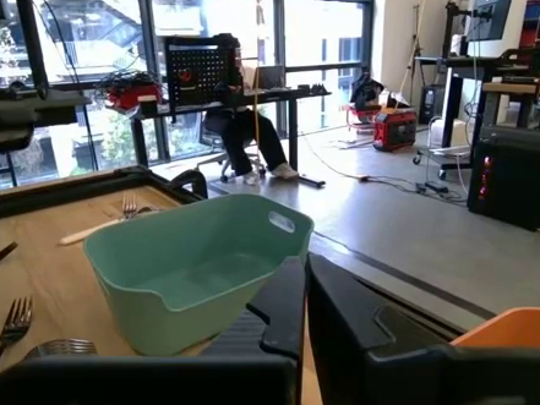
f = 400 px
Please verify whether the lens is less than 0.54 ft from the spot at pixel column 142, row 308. No
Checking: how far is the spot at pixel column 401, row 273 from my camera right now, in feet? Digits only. 7
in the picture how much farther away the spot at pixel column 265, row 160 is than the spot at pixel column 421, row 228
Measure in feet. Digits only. 4
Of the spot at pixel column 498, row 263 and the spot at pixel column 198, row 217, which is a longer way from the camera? spot at pixel column 498, row 263
